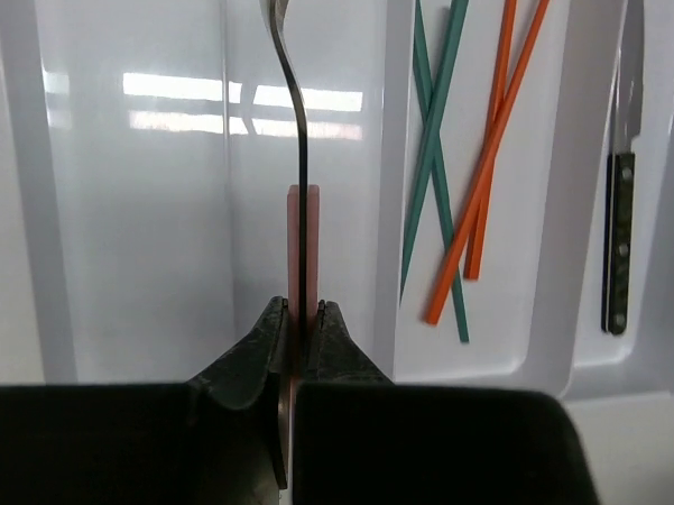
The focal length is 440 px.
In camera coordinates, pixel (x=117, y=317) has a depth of 0.213 m.
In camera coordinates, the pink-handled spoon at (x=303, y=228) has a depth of 0.121 m.
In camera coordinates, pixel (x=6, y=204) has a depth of 0.193 m.
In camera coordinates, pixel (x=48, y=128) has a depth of 0.190 m.
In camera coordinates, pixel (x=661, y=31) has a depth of 0.255 m.
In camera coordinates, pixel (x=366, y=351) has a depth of 0.249 m.
